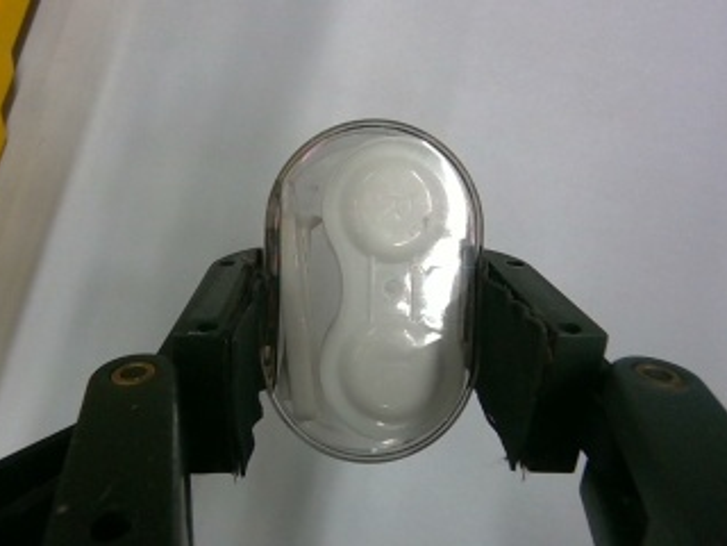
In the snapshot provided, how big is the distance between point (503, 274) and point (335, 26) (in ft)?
0.549

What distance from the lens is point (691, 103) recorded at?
0.689ft

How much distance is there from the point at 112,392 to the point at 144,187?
0.155 m

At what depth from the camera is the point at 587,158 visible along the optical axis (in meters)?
0.205

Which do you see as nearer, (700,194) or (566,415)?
(566,415)

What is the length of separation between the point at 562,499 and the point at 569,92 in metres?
0.158

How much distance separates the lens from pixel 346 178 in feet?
0.264

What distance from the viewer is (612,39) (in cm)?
21.3

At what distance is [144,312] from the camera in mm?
188

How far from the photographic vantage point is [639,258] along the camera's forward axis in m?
0.199

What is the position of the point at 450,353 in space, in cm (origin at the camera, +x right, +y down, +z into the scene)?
(1.4, 1.3, 8.3)

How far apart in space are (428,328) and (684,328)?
16.0cm

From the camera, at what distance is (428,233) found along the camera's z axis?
81 millimetres

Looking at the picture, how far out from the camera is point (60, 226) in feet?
0.629

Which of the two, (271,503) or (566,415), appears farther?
(271,503)

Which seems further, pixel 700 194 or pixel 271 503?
pixel 700 194

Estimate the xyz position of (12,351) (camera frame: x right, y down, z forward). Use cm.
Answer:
(-13.9, 3.1, 18.3)
